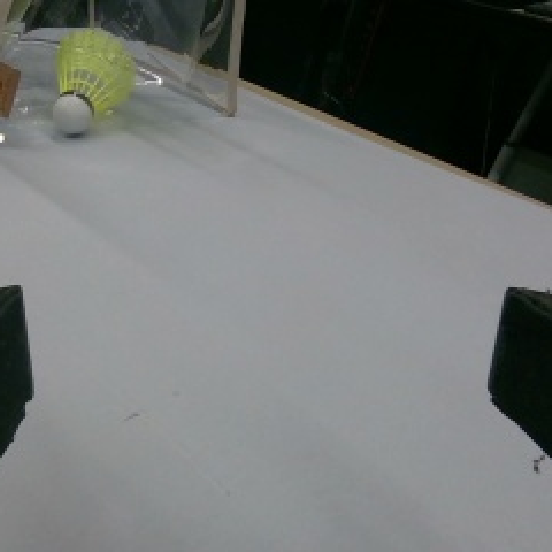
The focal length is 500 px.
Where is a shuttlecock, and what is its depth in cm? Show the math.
Location: (95, 63)
Edges: (57, 80), (133, 84)
Span in pixels = √((133 − 57)² + (84 − 80)²) = 76 px
True span ≈ 6.0 cm
Depth = focal length × true span / span in pixels = 500 × 6.0 / 76 = 39.5 cm
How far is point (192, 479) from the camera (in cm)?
15.8
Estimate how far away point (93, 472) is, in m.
0.15
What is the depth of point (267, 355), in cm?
21.1
